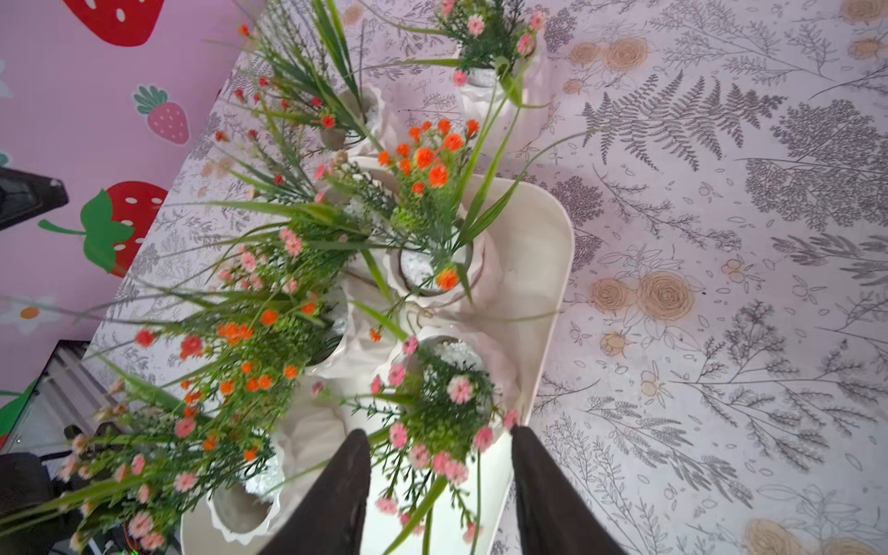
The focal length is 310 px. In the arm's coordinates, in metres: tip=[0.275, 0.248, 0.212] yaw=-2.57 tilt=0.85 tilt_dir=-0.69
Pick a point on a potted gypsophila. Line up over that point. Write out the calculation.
Potted gypsophila: pixel (300, 101)
Spot straight below the gripper: (478, 430)
Offset right in the picture ≈ -0.152 m
Offset up in the picture ≈ 0.237 m
Picture right, in the arm's axes = (cos(yaw), sin(yaw)) = (cos(-2.57), sin(-2.57)) = (-0.841, -0.541)
Picture up, in the arm's axes = (-sin(yaw), cos(yaw)) = (0.541, -0.841)
Move = offset right · picture right + offset up · picture up = -0.152 · (-0.841, -0.541) + 0.237 · (0.541, -0.841) = (0.256, -0.117) m
Goal = tip + move = (0.275, 0.248) + (0.256, -0.117) = (0.531, 0.131) m
Length of the move = √(0.256² + (-0.117)²) = 0.281 m
Already lined up (within 0.02 m)? 0.281 ≥ 0.02, so no
